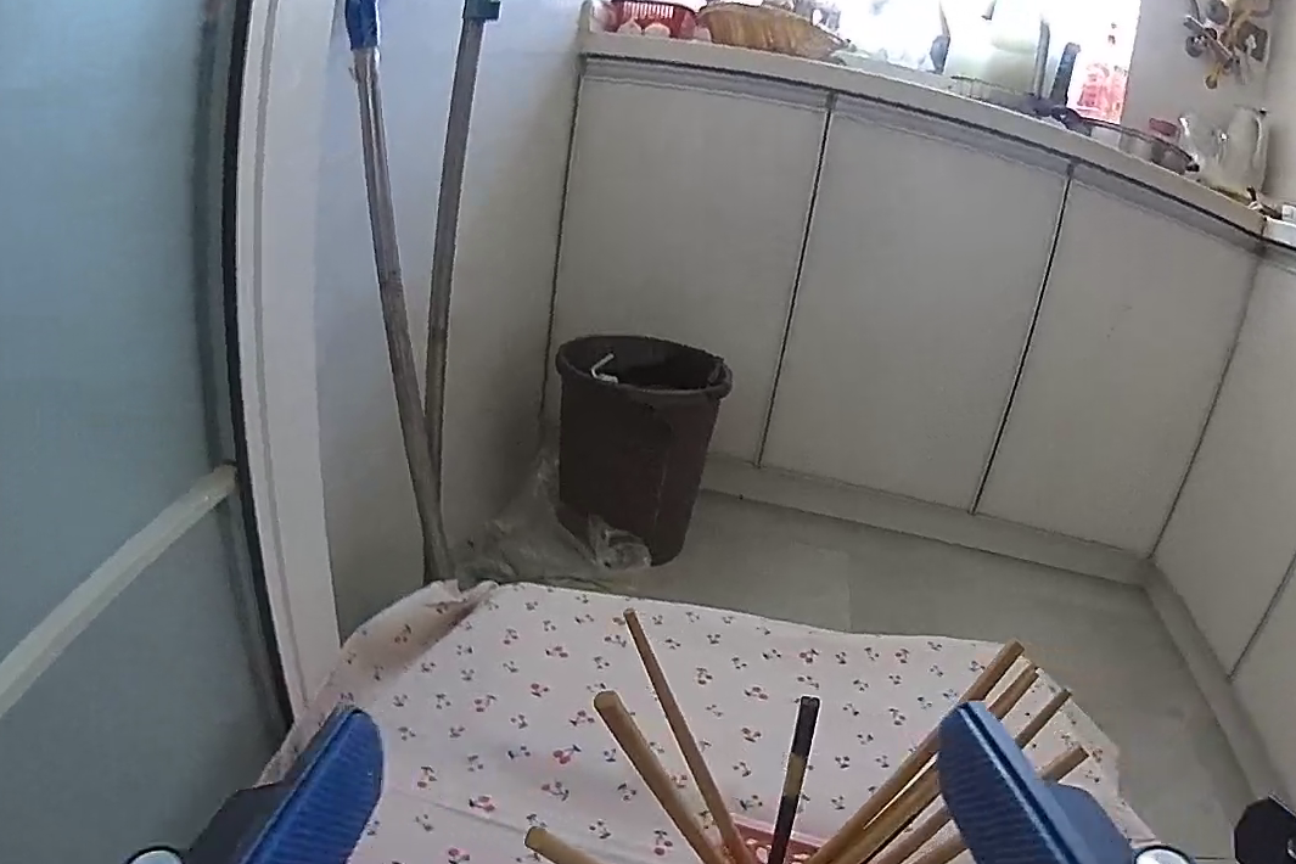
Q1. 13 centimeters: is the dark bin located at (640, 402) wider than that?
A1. Yes

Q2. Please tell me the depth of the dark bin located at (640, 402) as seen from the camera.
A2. Around 100.1 centimeters

